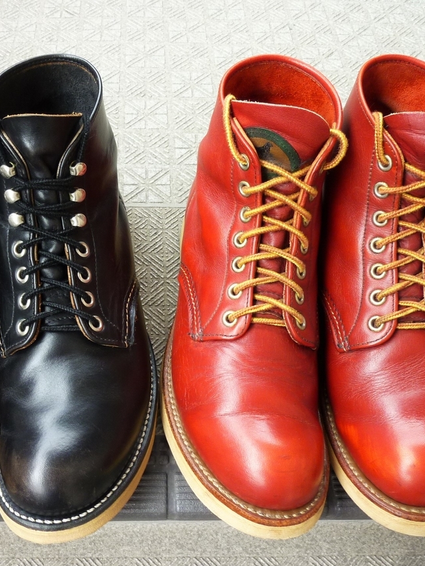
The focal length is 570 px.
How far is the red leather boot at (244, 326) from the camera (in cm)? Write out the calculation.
Edge pixels: (266, 56), (241, 531)
Real size ≈ 32.2 cm
Size in pixels = √((266 - 241)² + (531 - 56)²) = 476 px
Distance = focal length · real size / size in pixels = 570 · 32.2 / 476 = 38.6 cm
